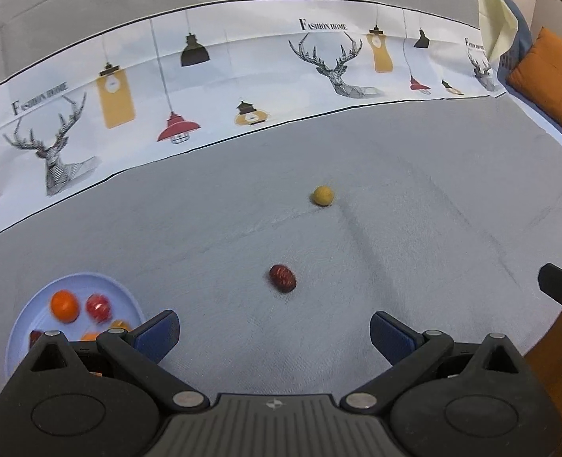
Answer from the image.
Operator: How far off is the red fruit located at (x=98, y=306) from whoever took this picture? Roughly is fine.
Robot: approx. 26 centimetres
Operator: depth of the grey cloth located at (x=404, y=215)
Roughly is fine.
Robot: approx. 37 centimetres
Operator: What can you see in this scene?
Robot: There's a grey cloth with a white strip printed with deer and lamps, a small yellow ball-like item, a dark red oval item, a plate of colourful round items, an orange cushion-like object and black gripper fingers.
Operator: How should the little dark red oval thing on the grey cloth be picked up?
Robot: Grip it gently across its narrow sides so it doesn't get squashed or roll away.
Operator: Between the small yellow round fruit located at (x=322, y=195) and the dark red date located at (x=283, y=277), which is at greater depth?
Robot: the small yellow round fruit
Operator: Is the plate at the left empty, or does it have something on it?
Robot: It has several small, colourful fruit-like items on it.
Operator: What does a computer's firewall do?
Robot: Blocks unwanted network traffic
